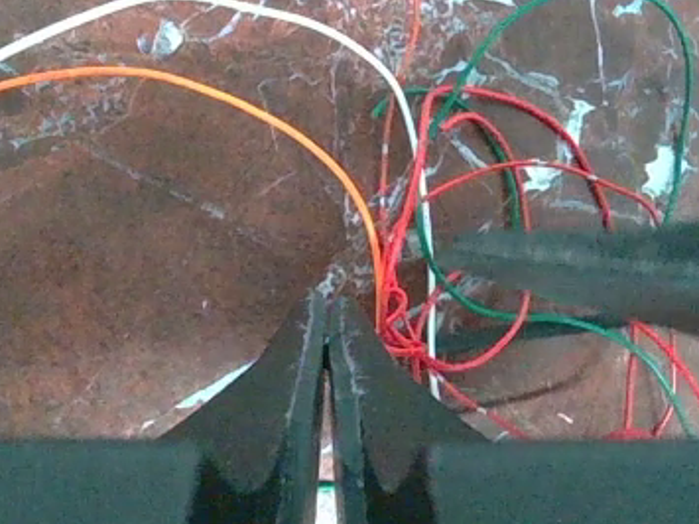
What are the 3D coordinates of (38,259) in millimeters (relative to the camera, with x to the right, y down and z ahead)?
(-74, -1, 180)

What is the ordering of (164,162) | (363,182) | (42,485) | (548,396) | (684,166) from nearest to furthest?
(42,485) → (164,162) → (363,182) → (548,396) → (684,166)

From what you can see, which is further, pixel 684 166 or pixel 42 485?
pixel 684 166

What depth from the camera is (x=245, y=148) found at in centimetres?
20.0

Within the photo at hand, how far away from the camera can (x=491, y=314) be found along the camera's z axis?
8.91 inches

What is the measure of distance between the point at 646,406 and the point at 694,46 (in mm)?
122

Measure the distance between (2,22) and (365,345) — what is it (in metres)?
0.126

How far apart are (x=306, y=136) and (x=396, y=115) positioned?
0.093 feet

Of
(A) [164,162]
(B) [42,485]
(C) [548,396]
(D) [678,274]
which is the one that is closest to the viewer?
(B) [42,485]

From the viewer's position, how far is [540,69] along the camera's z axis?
0.236 meters

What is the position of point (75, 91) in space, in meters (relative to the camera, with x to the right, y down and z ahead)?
(-0.067, -0.042, 0.183)

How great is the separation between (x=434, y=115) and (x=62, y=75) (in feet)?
0.335

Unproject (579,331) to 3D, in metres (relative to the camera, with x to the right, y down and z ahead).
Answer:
(0.071, 0.021, 0.240)

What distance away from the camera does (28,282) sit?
7.05 inches

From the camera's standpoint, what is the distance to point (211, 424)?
87 millimetres

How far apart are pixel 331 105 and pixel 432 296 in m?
0.061

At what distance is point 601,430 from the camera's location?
24.4cm

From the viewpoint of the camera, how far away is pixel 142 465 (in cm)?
3.4

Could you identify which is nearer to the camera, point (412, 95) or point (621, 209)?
point (412, 95)

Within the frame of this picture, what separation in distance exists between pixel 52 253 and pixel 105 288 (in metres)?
0.015

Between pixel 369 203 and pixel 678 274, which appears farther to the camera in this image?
pixel 369 203

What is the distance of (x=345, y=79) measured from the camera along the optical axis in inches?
8.31

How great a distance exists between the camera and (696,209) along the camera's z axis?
0.853 ft
